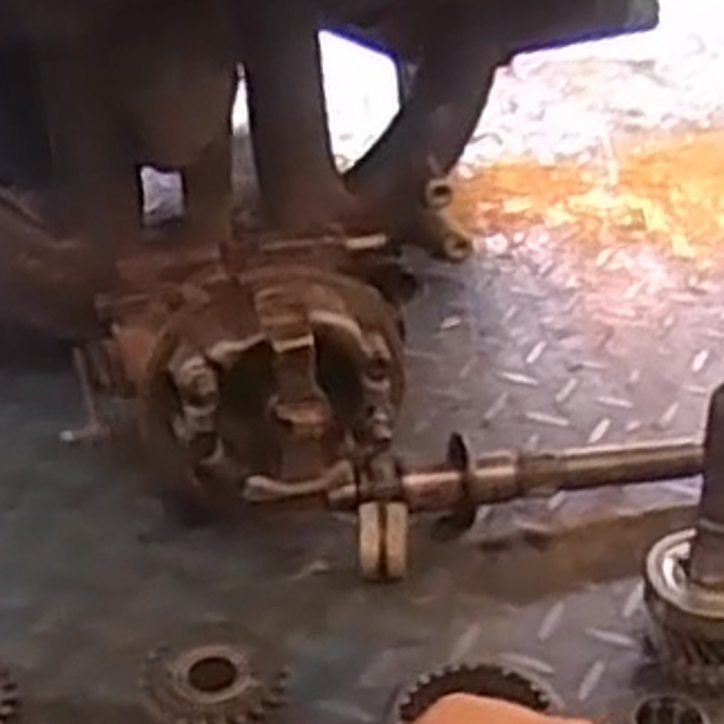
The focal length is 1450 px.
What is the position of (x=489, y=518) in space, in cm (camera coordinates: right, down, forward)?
(6.1, 7.5, 69.2)

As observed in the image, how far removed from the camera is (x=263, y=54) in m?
0.684

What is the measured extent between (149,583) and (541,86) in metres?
0.556

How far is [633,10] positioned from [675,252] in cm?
21.3

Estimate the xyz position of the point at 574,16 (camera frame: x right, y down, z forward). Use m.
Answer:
(0.101, -0.163, 0.693)

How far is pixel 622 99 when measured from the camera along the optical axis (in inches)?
40.72

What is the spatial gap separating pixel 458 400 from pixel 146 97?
233mm

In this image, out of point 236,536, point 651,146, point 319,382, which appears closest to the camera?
point 319,382

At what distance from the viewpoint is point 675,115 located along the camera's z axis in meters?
1.014

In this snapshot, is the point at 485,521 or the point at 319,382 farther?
the point at 485,521

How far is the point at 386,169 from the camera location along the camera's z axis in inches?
28.63

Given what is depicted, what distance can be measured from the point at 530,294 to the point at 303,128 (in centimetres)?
20.1

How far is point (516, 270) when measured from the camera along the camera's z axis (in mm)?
860

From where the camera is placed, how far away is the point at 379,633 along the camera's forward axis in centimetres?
62.1

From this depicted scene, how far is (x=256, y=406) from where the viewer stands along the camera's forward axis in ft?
2.000

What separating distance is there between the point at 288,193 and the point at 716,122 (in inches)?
16.24

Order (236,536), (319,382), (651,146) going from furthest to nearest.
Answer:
(651,146) > (236,536) > (319,382)

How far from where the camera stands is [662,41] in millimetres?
1113

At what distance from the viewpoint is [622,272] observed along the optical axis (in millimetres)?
854

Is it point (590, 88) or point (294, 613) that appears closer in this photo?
point (294, 613)

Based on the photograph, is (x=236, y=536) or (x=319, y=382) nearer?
(x=319, y=382)

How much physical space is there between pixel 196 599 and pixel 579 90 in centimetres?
55.8

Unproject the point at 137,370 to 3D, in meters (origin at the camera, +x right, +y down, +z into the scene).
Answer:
(-0.097, 0.004, 0.630)
